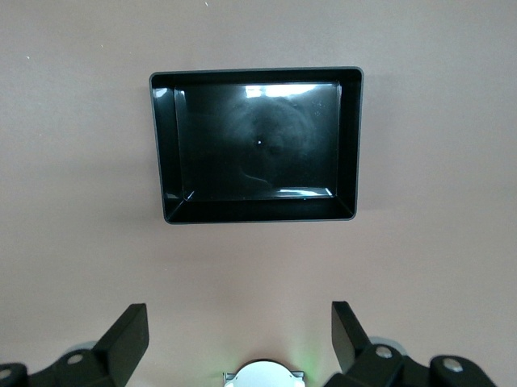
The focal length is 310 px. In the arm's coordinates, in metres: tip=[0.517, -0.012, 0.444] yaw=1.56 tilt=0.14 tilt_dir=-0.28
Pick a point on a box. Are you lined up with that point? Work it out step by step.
Box: at (258, 212)
Going straight down, the gripper lands at: (261, 167)
Offset right in the picture ≈ -0.002 m
Offset up in the picture ≈ -0.071 m
Picture right, in the arm's axes = (cos(yaw), sin(yaw)) = (cos(1.56), sin(1.56)) = (0.011, 1.000)
Picture up, in the arm's axes = (-sin(yaw), cos(yaw)) = (-1.000, 0.011)
Move = offset right · picture right + offset up · picture up = -0.002 · (0.011, 1.000) + (-0.071) · (-1.000, 0.011) = (0.071, -0.003) m
Target = tip + move = (0.517, -0.012) + (0.071, -0.003) = (0.588, -0.015) m
Length of the move = √(0.071² + (-0.003)²) = 0.071 m
Lined up (within 0.02 m)? 0.071 ≥ 0.02, so no
